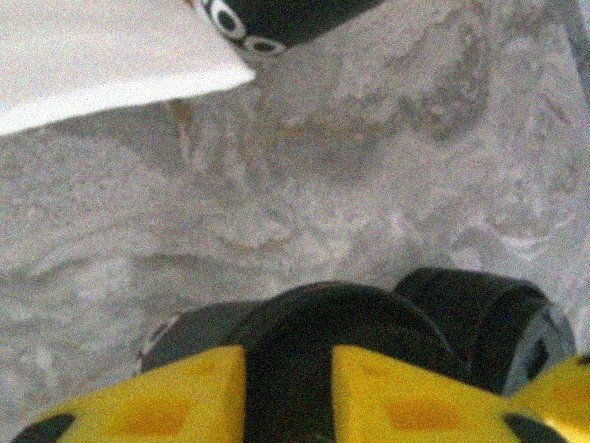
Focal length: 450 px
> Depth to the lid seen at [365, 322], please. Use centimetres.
Roughly 11.1 cm from the viewpoint.
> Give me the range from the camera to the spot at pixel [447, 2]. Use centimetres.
I'd estimate 32.3 cm.
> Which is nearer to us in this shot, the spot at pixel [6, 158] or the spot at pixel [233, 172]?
The spot at pixel [6, 158] is closest.
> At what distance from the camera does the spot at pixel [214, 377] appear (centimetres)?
It's 7.6 cm away.
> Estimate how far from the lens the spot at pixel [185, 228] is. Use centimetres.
Maybe 20.6 cm.
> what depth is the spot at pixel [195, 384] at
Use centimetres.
About 7.3 cm from the camera.
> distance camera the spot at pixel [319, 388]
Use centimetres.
9.4 cm from the camera.
